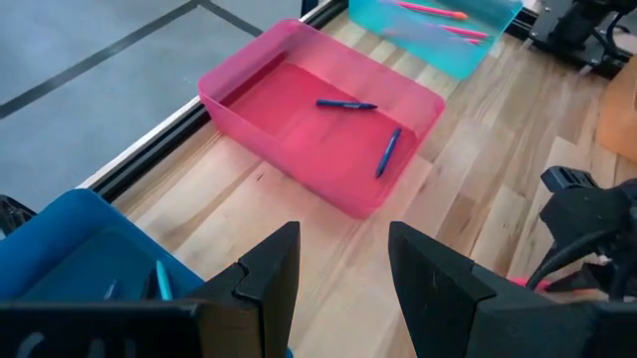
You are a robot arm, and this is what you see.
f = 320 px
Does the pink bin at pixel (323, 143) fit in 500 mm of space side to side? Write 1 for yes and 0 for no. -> 1
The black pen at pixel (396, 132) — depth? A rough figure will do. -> 450 mm
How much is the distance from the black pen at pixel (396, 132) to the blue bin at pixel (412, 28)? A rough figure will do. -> 202 mm
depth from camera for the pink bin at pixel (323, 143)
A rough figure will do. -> 434 mm
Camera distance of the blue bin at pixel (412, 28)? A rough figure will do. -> 524 mm
